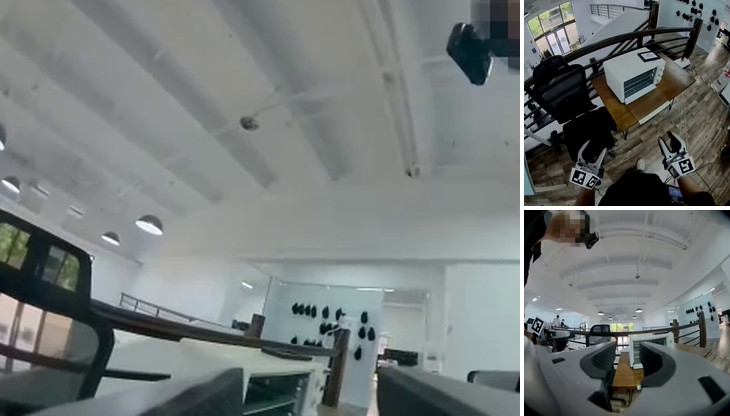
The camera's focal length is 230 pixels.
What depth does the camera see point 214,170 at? Point 214,170 sits 4.36 m from the camera.
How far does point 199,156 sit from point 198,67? Point 198,67 and point 199,156 are 1.60 m apart.
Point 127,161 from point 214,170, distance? The distance from point 127,161 to point 214,170 is 1.86 m.
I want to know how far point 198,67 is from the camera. Point 198,67 sits 2.86 m from the camera.
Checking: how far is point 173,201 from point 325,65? In the real scene, point 173,201 and point 325,65 are separated by 4.37 m, point to point.
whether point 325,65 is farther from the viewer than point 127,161 no
